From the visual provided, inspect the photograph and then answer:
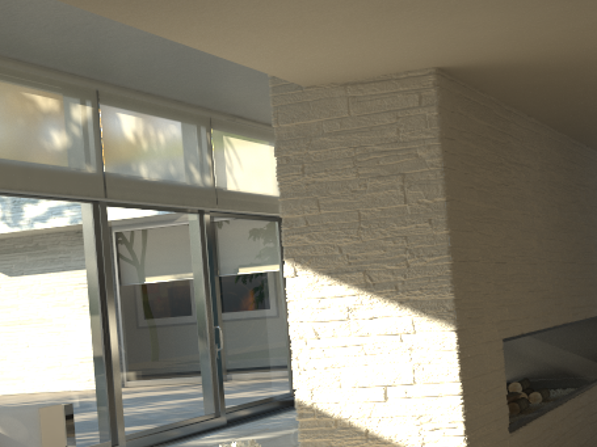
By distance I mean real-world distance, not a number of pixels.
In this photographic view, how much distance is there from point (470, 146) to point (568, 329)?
9.65 feet

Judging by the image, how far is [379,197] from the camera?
448 centimetres

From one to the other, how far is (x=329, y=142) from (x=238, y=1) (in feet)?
4.40

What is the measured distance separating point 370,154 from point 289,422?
690 cm

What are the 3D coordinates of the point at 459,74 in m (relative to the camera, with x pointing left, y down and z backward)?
(-0.64, -0.59, -4.57)

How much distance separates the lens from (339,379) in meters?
4.52

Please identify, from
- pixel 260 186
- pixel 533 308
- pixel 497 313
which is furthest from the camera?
pixel 260 186

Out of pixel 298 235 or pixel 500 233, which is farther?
pixel 500 233

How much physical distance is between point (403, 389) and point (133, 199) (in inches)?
231

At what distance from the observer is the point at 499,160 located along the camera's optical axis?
5149 millimetres

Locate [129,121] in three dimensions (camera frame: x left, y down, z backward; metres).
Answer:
(1.42, -0.86, -10.01)

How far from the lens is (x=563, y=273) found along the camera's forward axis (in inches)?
245

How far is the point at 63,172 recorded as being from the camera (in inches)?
358

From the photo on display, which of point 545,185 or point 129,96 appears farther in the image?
point 129,96

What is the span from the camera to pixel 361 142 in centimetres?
451

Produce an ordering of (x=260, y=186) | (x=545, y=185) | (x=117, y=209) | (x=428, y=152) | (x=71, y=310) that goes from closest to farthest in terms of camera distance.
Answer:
(x=428, y=152) → (x=545, y=185) → (x=71, y=310) → (x=117, y=209) → (x=260, y=186)

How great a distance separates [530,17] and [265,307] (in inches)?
356

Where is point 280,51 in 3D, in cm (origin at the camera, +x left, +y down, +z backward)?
(6, -58, -396)

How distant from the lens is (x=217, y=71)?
9580 millimetres

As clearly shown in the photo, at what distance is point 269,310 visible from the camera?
12625 millimetres

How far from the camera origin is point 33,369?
8.59 meters

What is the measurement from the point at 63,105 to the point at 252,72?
1.56m

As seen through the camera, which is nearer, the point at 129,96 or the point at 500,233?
the point at 500,233
